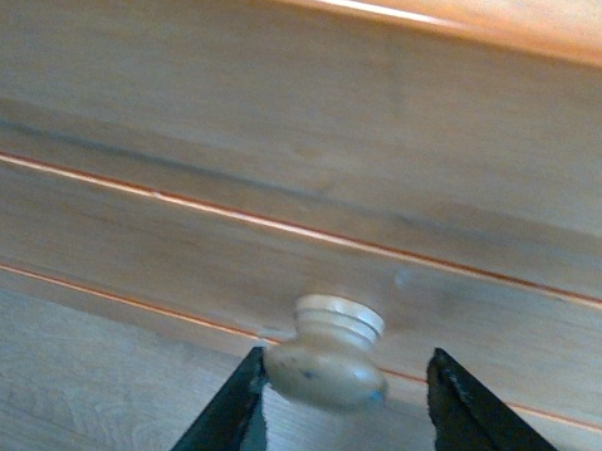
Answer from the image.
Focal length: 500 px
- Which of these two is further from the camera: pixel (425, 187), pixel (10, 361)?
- pixel (10, 361)
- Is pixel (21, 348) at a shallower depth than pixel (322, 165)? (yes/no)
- no
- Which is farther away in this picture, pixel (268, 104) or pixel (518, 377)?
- pixel (518, 377)
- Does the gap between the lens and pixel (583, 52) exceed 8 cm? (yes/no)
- no
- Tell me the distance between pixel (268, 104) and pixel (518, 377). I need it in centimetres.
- 8.3 cm
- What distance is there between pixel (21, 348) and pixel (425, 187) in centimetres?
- 48.1 cm
